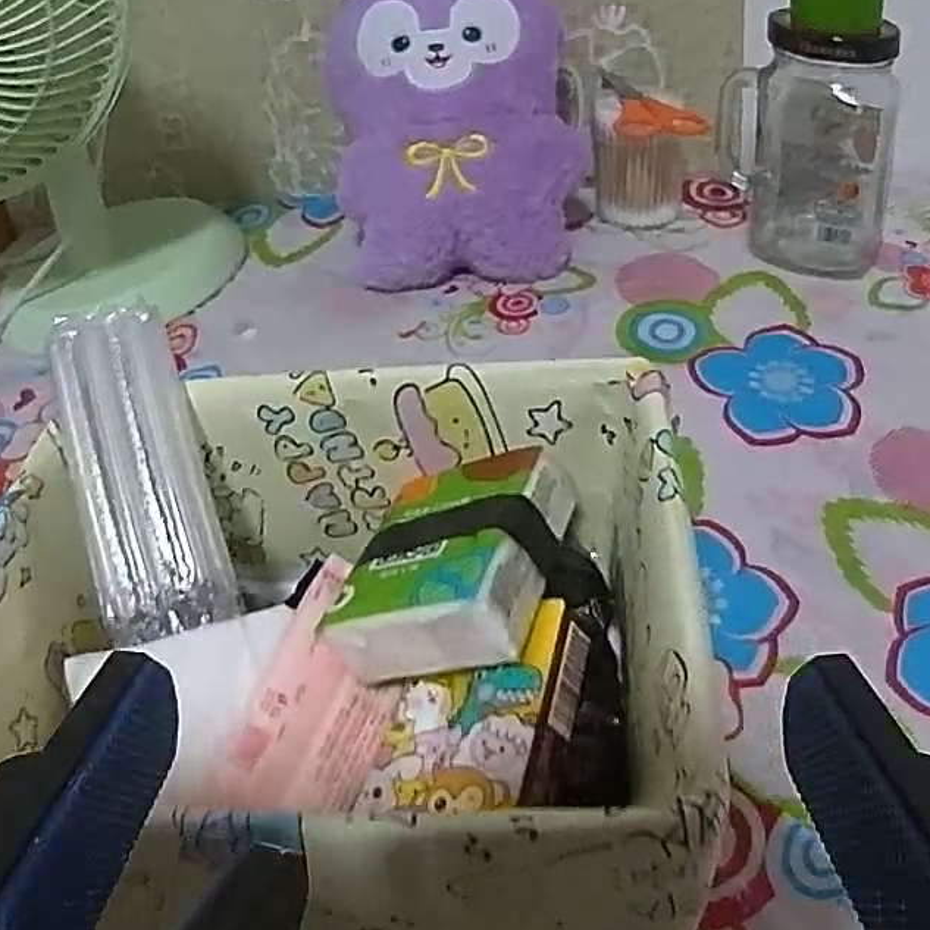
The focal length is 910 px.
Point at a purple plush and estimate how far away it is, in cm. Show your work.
Pixel: (465, 163)
Opposite edges: (341, 116), (554, 89)
Apparent size = sqrt((554 - 341)**2 + (116 - 89)**2) = 215 px
Physical size ~ 12.0 cm
Distance from the camera = focal length * physical size / apparent size = 910 * 12.0 / 215 = 50.8 cm
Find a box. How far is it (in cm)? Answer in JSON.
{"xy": [309, 456], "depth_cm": 28.8}
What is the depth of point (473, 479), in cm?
26.6
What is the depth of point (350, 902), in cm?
17.5
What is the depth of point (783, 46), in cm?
41.4
